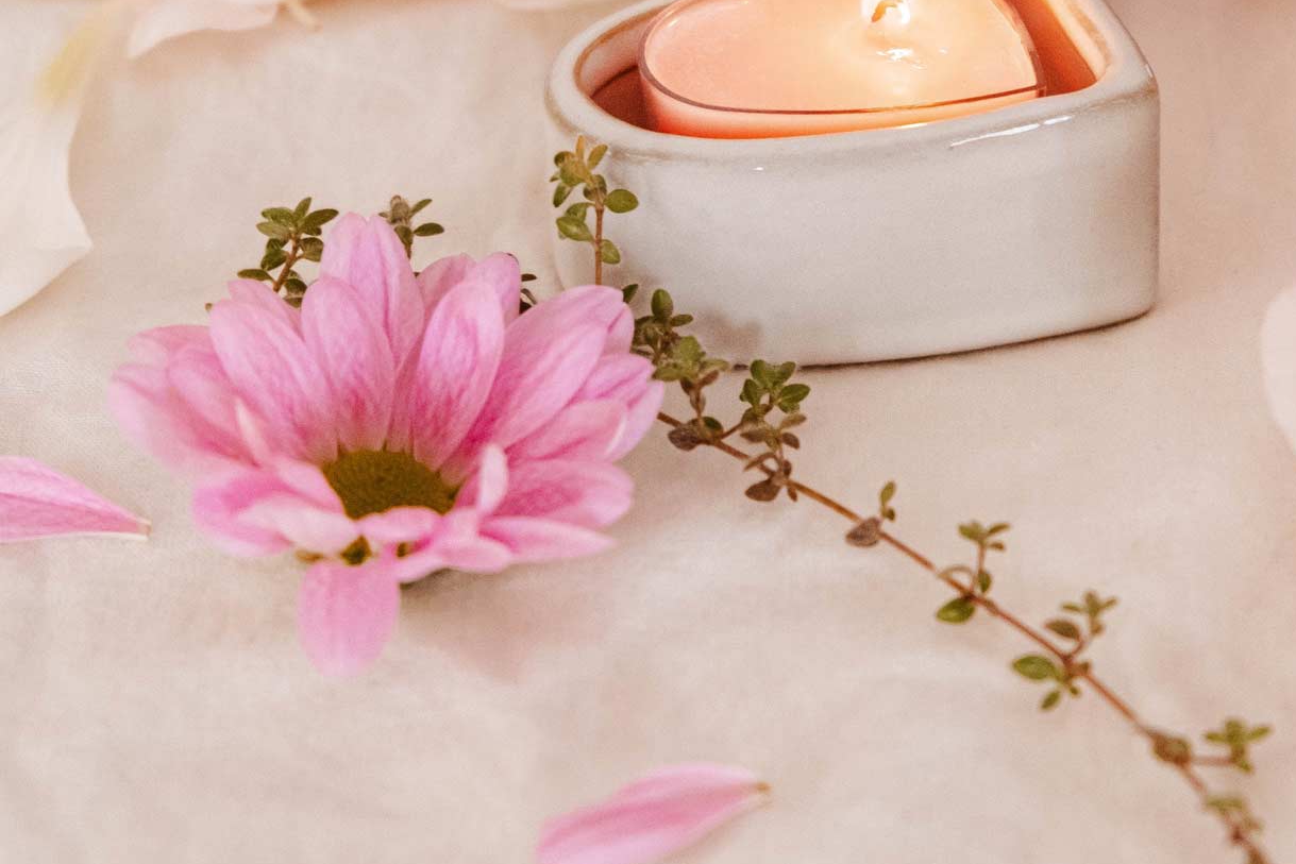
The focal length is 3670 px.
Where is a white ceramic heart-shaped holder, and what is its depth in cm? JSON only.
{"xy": [899, 186], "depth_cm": 36.1}
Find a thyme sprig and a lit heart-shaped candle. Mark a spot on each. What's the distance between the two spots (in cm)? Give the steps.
Thyme sprig: pixel (959, 579), depth ~ 35.5 cm
Lit heart-shaped candle: pixel (835, 35), depth ~ 38.2 cm
Offset in the image plane ~ 5.4 cm
Depth offset = 38.2 - 35.5 = 2.7 cm
Straight-line distance = sqrt(offset in the image plane**2 + depth offset**2) = sqrt(5.4**2 + 2.7**2) = 6.0 cm
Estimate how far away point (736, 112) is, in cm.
36.7
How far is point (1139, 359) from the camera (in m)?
0.378
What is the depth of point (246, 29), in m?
0.438
